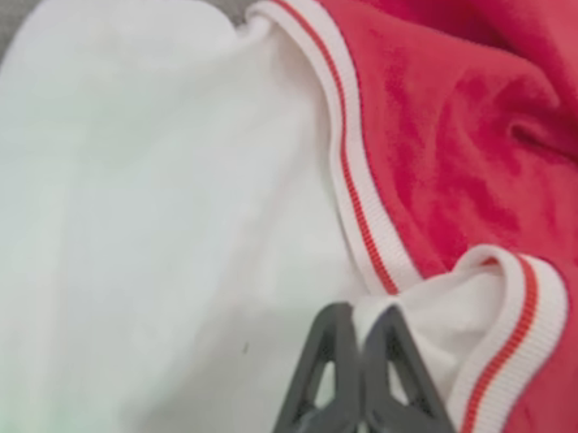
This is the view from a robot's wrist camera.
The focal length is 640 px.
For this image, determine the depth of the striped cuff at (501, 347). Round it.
The striped cuff at (501, 347) sits about 4 inches away.
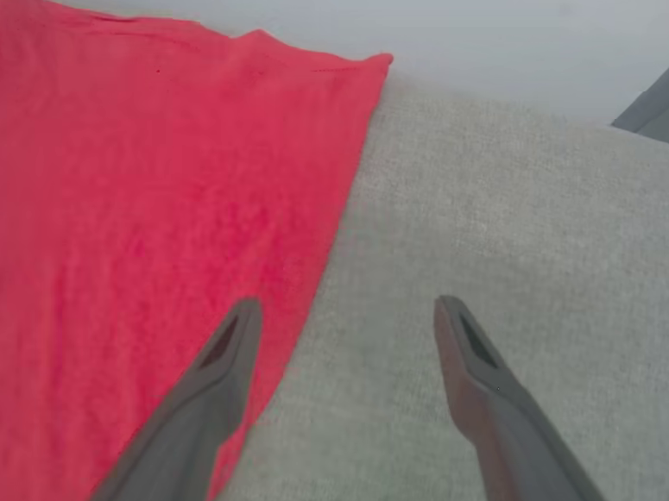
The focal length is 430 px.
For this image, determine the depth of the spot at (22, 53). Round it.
The spot at (22, 53) sits about 10 inches away.
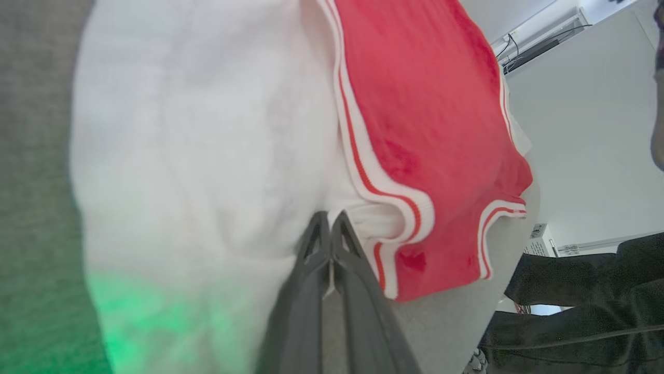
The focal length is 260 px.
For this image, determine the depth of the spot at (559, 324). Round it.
The spot at (559, 324) sits about 21 inches away.
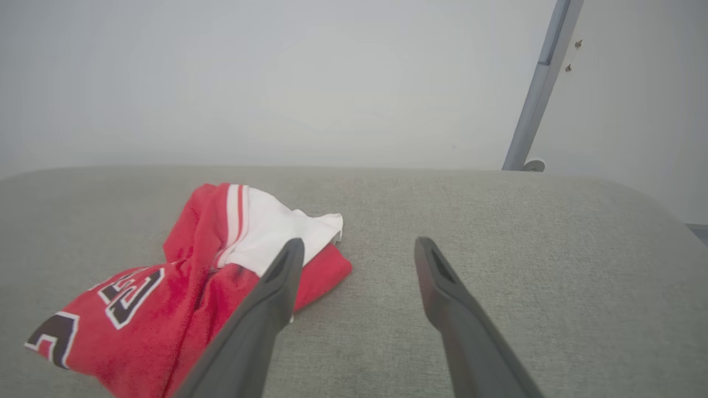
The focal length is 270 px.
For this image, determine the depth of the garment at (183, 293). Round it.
The garment at (183, 293) sits about 7 inches away.
